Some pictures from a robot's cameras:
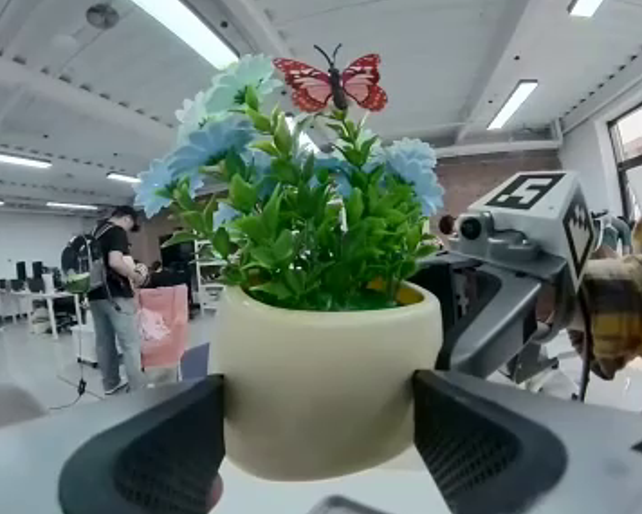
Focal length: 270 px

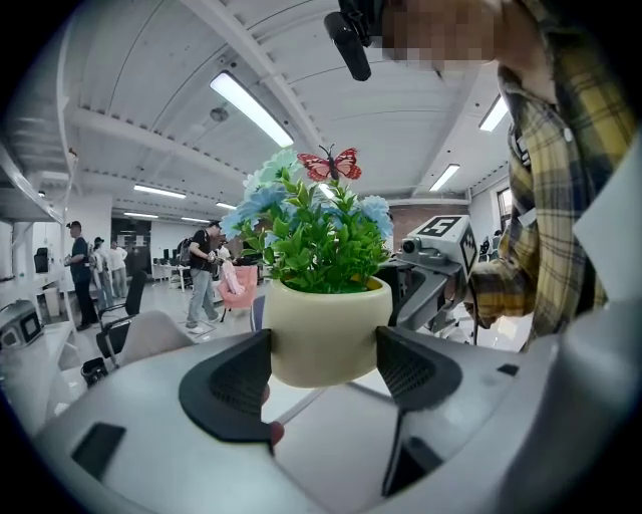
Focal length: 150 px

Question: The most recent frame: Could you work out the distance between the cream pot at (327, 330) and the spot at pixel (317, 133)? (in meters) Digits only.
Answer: 3.19

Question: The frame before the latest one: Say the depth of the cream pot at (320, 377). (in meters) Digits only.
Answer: 0.07

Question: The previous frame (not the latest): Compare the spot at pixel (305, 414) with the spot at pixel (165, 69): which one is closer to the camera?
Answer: spot at pixel (305, 414)

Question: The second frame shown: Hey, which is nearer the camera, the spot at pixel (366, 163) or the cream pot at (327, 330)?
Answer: cream pot at (327, 330)

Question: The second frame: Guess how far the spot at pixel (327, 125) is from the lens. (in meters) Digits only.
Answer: 2.07

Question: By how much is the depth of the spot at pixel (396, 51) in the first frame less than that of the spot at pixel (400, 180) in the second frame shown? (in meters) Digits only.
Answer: 1.34

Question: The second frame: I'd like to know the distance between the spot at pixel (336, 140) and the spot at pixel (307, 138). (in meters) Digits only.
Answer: 0.55

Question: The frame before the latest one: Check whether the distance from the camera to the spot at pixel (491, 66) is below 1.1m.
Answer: No.

